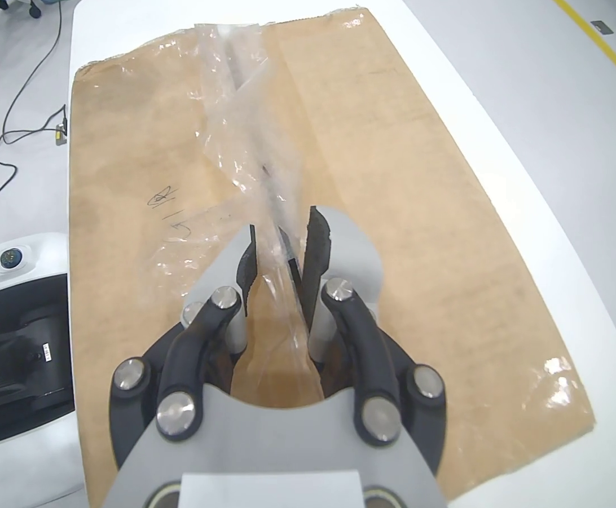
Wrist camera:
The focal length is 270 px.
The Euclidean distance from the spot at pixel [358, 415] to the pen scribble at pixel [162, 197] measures 15 centimetres.
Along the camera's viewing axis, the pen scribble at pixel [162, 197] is 15 centimetres out.
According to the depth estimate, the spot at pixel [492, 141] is 36 centimetres from the camera.
